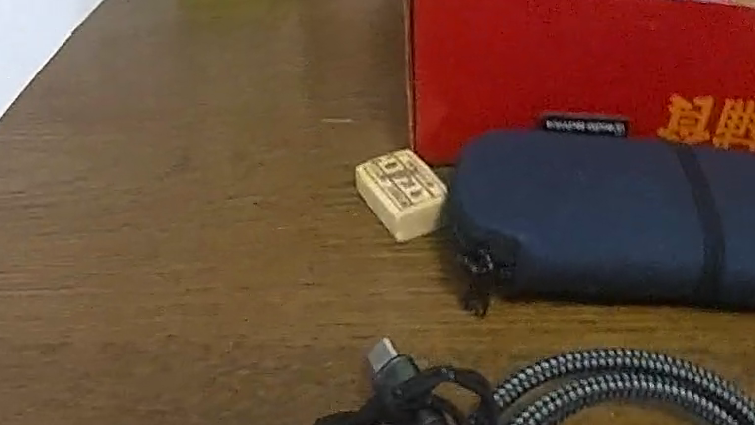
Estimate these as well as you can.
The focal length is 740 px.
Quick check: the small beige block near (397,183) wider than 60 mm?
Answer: nope
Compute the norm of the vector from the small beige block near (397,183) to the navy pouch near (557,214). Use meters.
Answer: Somewhere around 0.063 m.
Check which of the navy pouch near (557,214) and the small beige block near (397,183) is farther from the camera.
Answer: The small beige block lies farther out.
